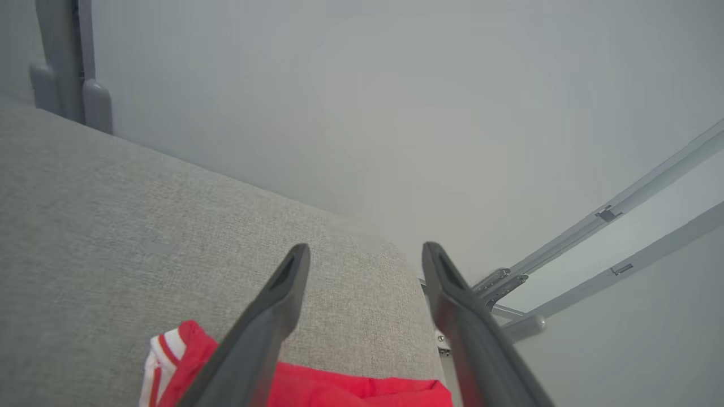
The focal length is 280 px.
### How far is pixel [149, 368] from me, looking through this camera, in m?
Approx. 0.136 metres

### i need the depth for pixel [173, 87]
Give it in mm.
Approx. 448 millimetres

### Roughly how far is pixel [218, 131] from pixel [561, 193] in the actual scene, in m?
Approx. 0.685 metres

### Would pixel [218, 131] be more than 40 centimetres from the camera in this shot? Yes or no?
Yes

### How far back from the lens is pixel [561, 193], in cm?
Approx. 57.3 centimetres

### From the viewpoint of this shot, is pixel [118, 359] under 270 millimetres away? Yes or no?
Yes

